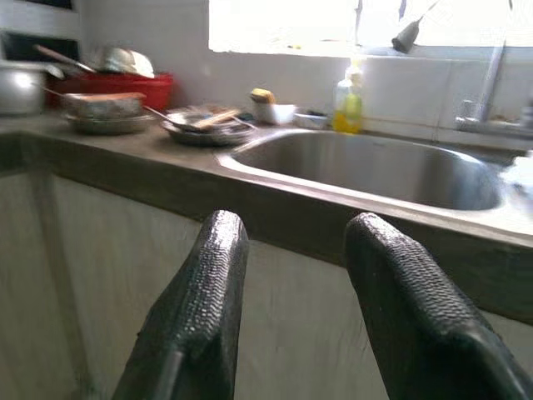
How wide is the soap bottle at column 348, row 103, for grasping purposes? Report lengths in mm. Leave out the unit.
=> 64
How long is the soap bottle at column 348, row 103 in actual size? Report lengths in mm. Leave out the unit.
=> 167
I need the width of the bowl at column 117, row 106. Report lengths in mm. Leave out the unit.
=> 51
Which is farther away in this picture, the bowl at column 117, row 106 or the soap bottle at column 348, row 103?
=> soap bottle
